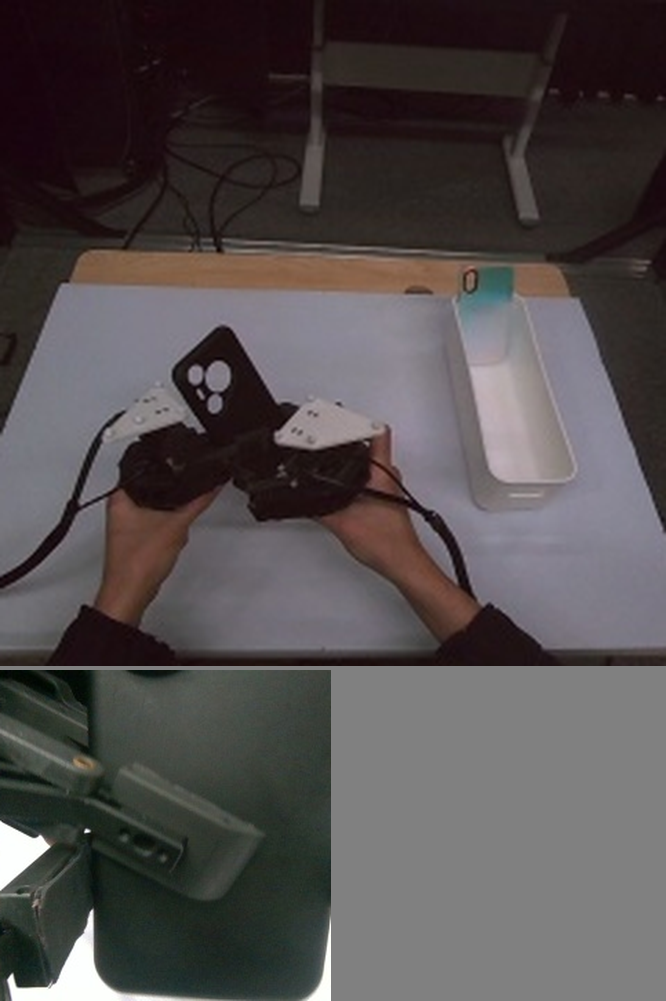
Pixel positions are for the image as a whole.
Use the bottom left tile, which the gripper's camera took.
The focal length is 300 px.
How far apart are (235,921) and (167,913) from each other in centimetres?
2.0

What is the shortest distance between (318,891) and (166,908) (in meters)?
0.044

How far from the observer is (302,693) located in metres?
0.074

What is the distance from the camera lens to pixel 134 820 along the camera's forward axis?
0.240ft

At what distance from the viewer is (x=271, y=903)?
84 millimetres

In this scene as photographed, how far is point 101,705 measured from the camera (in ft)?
0.256

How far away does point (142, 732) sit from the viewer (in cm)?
7.8

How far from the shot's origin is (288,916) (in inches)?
3.32

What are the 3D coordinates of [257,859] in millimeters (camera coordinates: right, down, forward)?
(26, 7, 82)

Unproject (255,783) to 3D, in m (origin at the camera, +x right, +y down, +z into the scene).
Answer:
(0.024, -0.014, 0.079)

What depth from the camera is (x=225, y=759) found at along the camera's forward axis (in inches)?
3.08

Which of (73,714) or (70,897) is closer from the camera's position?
(70,897)

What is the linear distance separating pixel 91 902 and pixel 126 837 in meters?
0.026

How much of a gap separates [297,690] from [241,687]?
0.046 ft

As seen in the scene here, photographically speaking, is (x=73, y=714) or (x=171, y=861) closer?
(x=171, y=861)

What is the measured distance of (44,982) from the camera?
7.1cm
